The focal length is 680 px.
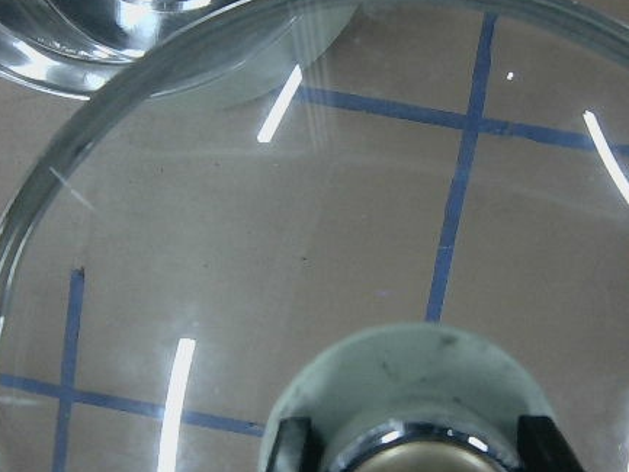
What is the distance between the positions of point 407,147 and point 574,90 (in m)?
0.107

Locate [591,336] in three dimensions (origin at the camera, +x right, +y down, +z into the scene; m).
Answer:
(0.174, 0.063, 0.416)

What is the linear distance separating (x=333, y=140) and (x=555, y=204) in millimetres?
146

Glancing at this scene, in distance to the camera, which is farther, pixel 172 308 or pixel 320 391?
pixel 172 308

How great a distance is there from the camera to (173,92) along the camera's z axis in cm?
19.3

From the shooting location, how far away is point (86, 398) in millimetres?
458

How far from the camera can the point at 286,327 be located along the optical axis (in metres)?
0.429

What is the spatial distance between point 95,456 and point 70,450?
0.054 ft

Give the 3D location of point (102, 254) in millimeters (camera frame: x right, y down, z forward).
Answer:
(-130, 11, 428)

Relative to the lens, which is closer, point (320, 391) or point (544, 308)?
point (320, 391)

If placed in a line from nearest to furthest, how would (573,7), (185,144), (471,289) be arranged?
(573,7)
(185,144)
(471,289)

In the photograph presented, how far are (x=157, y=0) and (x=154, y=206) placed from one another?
122mm

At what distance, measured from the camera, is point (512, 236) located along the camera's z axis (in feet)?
1.414

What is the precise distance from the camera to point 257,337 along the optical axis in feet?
1.423

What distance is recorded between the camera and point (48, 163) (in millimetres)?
188

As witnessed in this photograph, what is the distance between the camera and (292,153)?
410 mm

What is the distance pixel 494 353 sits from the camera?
0.495 feet

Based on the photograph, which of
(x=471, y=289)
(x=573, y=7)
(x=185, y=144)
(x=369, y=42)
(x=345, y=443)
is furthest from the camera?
(x=471, y=289)

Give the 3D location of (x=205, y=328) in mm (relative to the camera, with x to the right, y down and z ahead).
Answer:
(-69, 59, 440)

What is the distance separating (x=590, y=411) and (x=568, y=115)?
0.183 meters

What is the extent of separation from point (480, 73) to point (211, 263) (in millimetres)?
206

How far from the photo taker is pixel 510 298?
1.442ft

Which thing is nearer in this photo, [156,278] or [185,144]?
[185,144]
